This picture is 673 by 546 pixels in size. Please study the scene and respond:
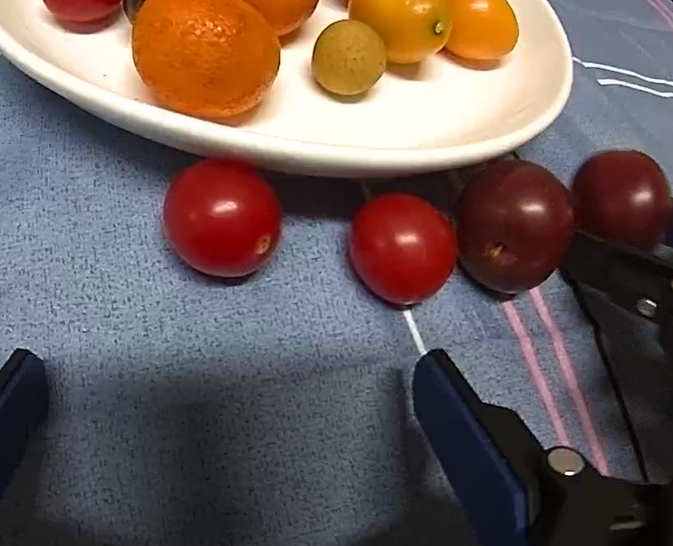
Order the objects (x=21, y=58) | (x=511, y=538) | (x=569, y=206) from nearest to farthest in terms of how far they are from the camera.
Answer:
(x=511, y=538)
(x=21, y=58)
(x=569, y=206)

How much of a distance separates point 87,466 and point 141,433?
0.015m

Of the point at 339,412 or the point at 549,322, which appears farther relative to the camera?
the point at 549,322

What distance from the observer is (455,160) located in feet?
0.422

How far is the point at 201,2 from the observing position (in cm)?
11.9

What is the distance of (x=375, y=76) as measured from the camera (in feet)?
0.528

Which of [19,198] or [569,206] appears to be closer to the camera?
[19,198]

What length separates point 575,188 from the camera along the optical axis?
0.164m

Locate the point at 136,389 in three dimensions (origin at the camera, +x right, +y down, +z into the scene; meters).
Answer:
(-0.047, 0.029, 0.113)

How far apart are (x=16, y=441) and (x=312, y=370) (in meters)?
0.074

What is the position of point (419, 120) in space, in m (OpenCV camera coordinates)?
(0.031, -0.054, 0.176)

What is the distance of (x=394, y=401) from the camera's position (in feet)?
0.434

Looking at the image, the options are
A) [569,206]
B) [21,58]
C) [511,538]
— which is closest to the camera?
[511,538]

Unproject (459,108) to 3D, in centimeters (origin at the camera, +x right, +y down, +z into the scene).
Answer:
(4.9, -6.1, 18.5)

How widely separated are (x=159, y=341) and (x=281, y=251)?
0.043 m

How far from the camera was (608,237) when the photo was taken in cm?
15.3

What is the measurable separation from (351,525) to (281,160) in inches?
3.53

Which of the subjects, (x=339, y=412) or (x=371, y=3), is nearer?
(x=339, y=412)

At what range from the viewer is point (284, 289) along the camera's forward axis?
0.139 m

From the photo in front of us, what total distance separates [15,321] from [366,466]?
0.314 feet

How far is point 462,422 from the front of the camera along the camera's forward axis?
0.097 m

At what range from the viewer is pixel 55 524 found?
3.59 inches

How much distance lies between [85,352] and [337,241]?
0.250 ft
